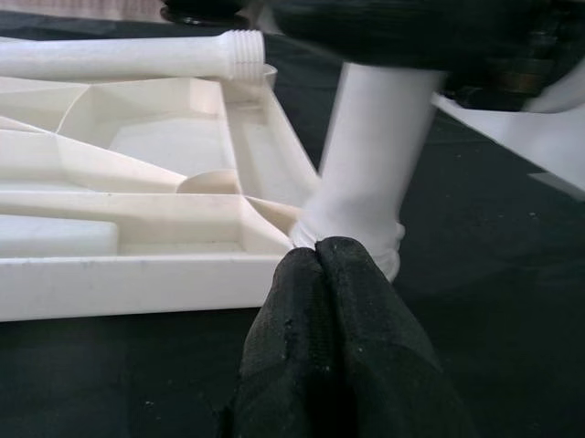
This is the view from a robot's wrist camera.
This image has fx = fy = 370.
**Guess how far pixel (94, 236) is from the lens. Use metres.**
about 0.168 metres

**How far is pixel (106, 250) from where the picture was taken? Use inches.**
about 6.6 inches

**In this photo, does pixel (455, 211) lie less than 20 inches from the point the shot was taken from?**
yes

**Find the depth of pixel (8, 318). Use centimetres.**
about 14.8 centimetres

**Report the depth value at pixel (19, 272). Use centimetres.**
about 14.2 centimetres

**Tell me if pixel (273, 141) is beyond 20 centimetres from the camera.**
yes

